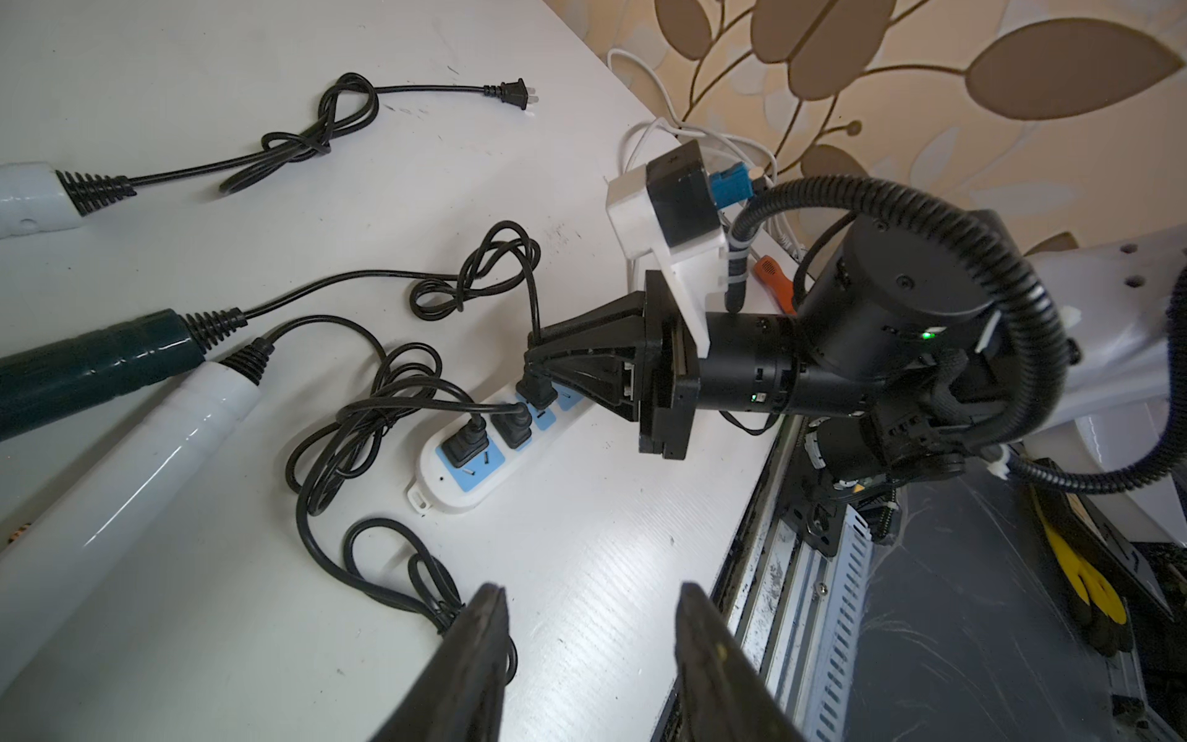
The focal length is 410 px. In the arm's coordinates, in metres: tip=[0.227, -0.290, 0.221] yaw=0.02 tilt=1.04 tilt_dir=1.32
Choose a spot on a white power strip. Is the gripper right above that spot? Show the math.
White power strip: at (463, 488)
Where the gripper would land: (456, 615)
Offset right in the picture ≈ -0.010 m
Offset up in the picture ≈ 0.068 m
Picture right, in the arm's axes = (cos(yaw), sin(yaw)) = (cos(0.02), sin(0.02)) = (1.000, 0.020)
Picture up, in the arm's axes = (-sin(yaw), cos(yaw)) = (-0.020, 1.000)
Move = offset right × picture right + offset up × picture up = -0.010 × (1.000, 0.020) + 0.068 × (-0.020, 1.000) = (-0.011, 0.068) m
Goal = tip + move = (0.227, -0.290) + (-0.011, 0.068) = (0.216, -0.222) m
Distance to move = √((-0.011)² + 0.068²) = 0.069 m
Lined up (within 0.02 m)? 0.069 ≥ 0.02, so no
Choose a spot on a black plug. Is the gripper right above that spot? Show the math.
Black plug: at (537, 392)
Where the gripper would land: (456, 615)
Offset right in the picture ≈ 0.029 m
Offset up in the picture ≈ 0.127 m
Picture right, in the arm's axes = (cos(yaw), sin(yaw)) = (cos(0.02), sin(0.02)) = (1.000, 0.020)
Picture up, in the arm's axes = (-sin(yaw), cos(yaw)) = (-0.020, 1.000)
Move = offset right × picture right + offset up × picture up = 0.029 × (1.000, 0.020) + 0.127 × (-0.020, 1.000) = (0.026, 0.128) m
Goal = tip + move = (0.227, -0.290) + (0.026, 0.128) = (0.253, -0.162) m
Distance to move = √(0.026² + 0.128²) = 0.131 m
Lined up (within 0.02 m)? 0.131 ≥ 0.02, so no
